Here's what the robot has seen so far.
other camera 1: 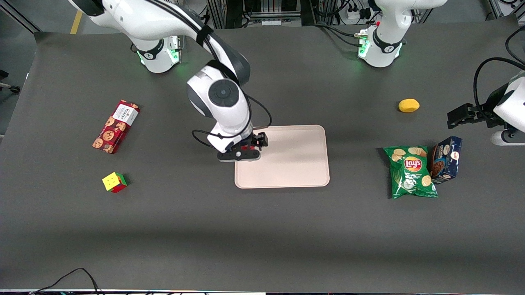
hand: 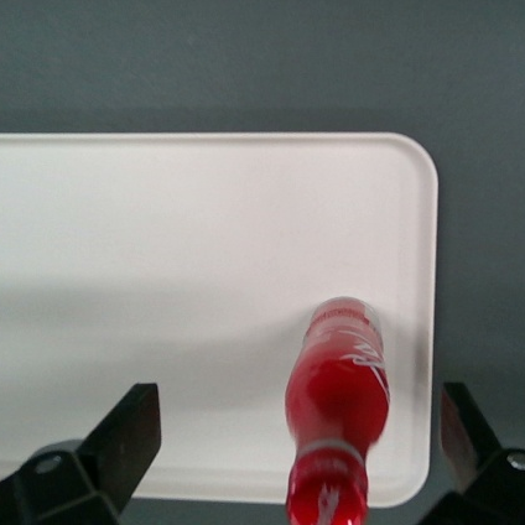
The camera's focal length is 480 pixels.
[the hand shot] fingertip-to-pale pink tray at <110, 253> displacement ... Left: 5.8 inches; up: 0.4 inches; forward: 7.5 inches
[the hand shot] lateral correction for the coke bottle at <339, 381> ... Right
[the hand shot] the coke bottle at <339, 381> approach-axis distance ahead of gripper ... 2.0 inches
